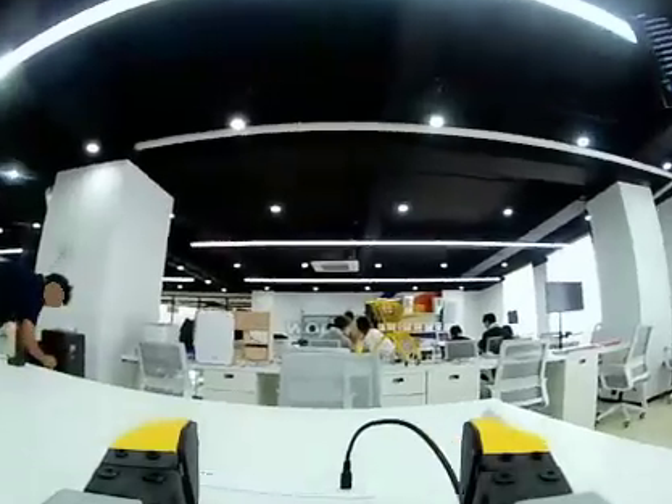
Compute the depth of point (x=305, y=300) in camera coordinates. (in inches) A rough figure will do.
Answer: 212 inches.
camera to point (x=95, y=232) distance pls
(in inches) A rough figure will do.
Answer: 95 inches.
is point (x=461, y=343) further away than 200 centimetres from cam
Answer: Yes.
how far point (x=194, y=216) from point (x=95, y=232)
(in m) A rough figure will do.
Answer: 2.32 metres.
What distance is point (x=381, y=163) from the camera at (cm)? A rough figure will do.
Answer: 350 centimetres.
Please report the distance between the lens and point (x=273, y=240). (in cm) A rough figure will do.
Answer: 513 centimetres.
